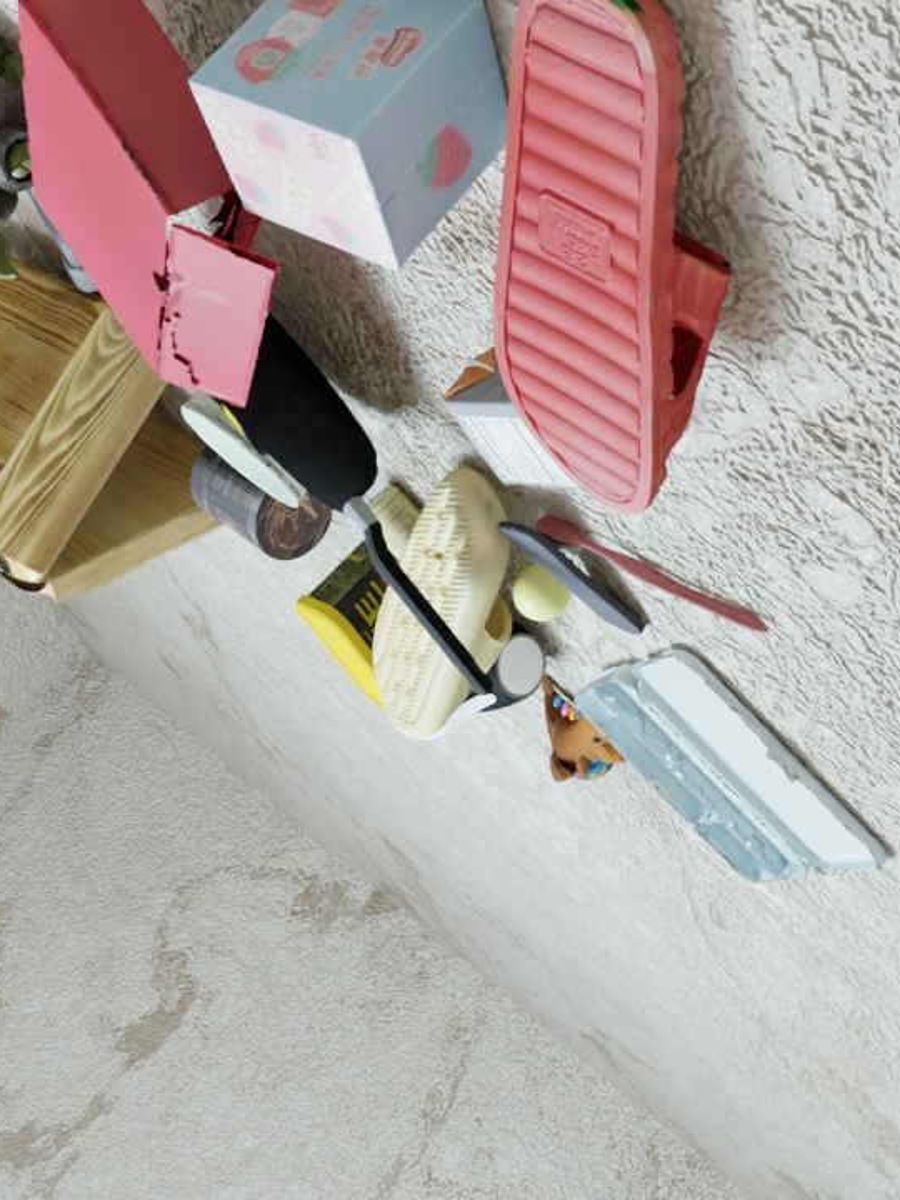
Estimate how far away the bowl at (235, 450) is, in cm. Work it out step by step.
Edge pixels: (186, 395), (299, 507)
Actual size parallel to the image plane ≈ 12.3 cm
Apparent size = sqrt((299 - 186)^2 + (507 - 395)^2) = 159 px
Focal length ≈ 1530 px
Distance from the camera = focal length * actual size / apparent size = 1530 * 12.3 / 159 = 118.4 cm
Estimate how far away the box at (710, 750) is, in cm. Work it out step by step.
Edge pixels: (622, 663), (827, 874)
Actual size parallel to the image plane ≈ 20.8 cm
Apparent size = sqrt((827 - 622)^2 + (874 - 663)^2) = 294 px
Distance from the camera = focal length * actual size / apparent size = 1530 * 20.8 / 294 = 108.2 cm
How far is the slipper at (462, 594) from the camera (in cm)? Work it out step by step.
Edge pixels: (463, 466), (422, 739)
Actual size parallel to the image plane ≈ 19.9 cm
Apparent size = sqrt((463 - 422)^2 + (739 - 466)^2) = 276 px
Distance from the camera = focal length * actual size / apparent size = 1530 * 19.9 / 276 = 110.3 cm
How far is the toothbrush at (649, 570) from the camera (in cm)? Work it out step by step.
Edge pixels: (539, 520), (766, 630)
Actual size parallel to the image plane ≈ 15.5 cm
Apparent size = sqrt((766 - 539)^2 + (630 - 520)^2) = 252 px
Distance from the camera = focal length * actual size / apparent size = 1530 * 15.5 / 252 = 94.1 cm
